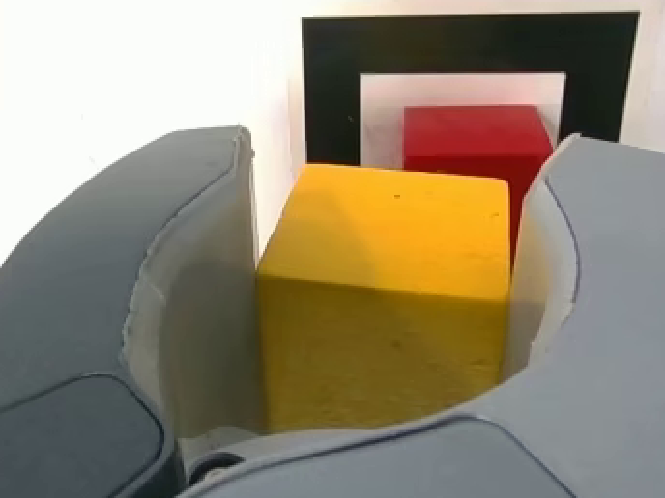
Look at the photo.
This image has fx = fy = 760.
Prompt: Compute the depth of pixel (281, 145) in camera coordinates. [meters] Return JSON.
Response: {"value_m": 0.253}

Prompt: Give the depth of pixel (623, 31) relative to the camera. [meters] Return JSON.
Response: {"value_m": 0.226}

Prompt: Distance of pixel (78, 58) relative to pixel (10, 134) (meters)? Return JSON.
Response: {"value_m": 0.041}

